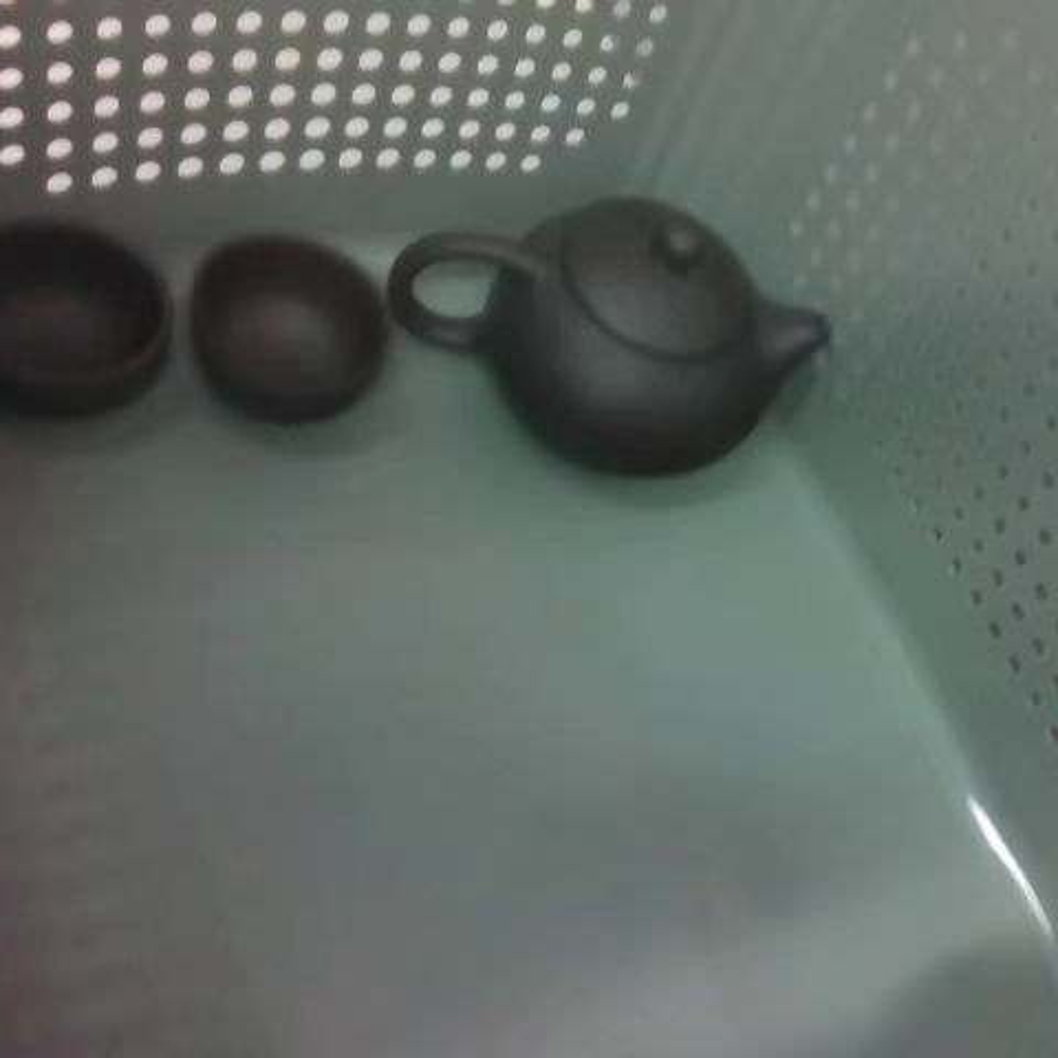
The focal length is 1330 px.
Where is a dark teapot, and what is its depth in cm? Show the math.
Location: (627, 331)
Opposite edges: (518, 416), (682, 214)
Size in the image = √((682 − 518)² + (416 − 214)²) = 260 px
True size ≈ 6.9 cm
Depth = focal length × true size ÷ size in the image = 1330 × 6.9 ÷ 260 = 35.3 cm
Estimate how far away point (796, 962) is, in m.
0.316
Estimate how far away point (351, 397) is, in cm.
33.7
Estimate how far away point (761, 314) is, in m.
0.355
